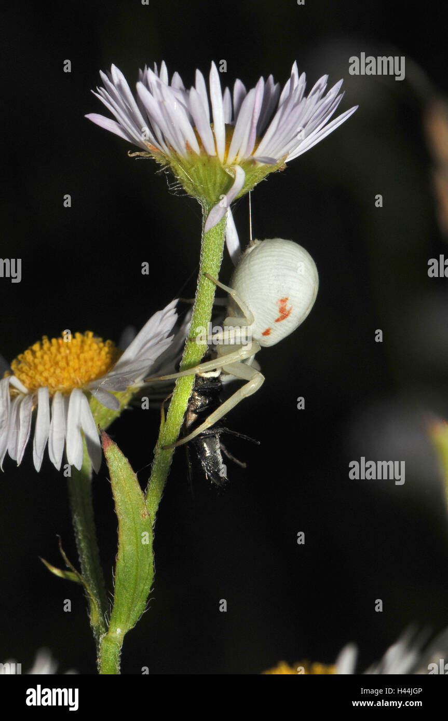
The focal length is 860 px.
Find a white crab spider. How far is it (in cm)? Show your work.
Location: (259, 314)
Edges: (172, 447), (295, 244)
Apparent size = √((295 − 172)² + (447 − 244)²) = 237 px
True size ≈ 1.6 cm
Depth = focal length × true size ÷ apparent size = 860 × 1.6 ÷ 237 = 5.8 cm
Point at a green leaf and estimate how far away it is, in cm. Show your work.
Location: (129, 544)
Edges: (103, 430), (120, 645)
Apparent size = √((120 − 103)² + (645 − 430)²) = 216 px
True size ≈ 1.2 cm
Depth = focal length × true size ÷ apparent size = 860 × 1.2 ÷ 216 = 4.8 cm
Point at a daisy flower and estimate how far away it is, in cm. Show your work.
Location: (218, 127)
Edges: (86, 116), (335, 129)
Apparent size = √((335 − 86)² + (129 − 116)²) = 249 px
True size ≈ 1.4 cm
Depth = focal length × true size ÷ apparent size = 860 × 1.4 ÷ 249 = 4.8 cm
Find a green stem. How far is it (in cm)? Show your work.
Location: (187, 360)
Edges: (152, 521), (224, 218)
Apparent size = √((224 − 152)² + (521 − 218)²) = 311 px
True size ≈ 1.8 cm
Depth = focal length × true size ÷ apparent size = 860 × 1.8 ÷ 311 = 5.0 cm
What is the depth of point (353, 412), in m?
0.083
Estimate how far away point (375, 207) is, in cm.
7.9
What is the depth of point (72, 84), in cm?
7.6
